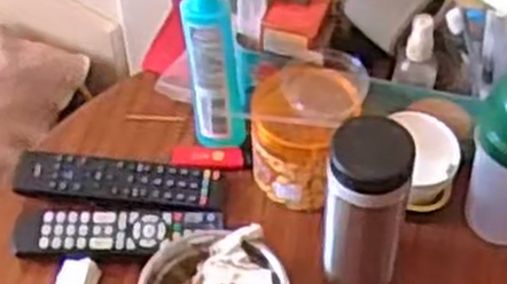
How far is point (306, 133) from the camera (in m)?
0.807
